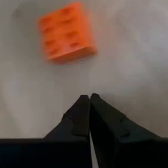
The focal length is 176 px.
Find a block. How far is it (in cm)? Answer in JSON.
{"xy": [67, 31], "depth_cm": 11.5}
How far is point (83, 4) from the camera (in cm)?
13.0
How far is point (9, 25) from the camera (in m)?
0.159
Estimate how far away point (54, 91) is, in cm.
13.3
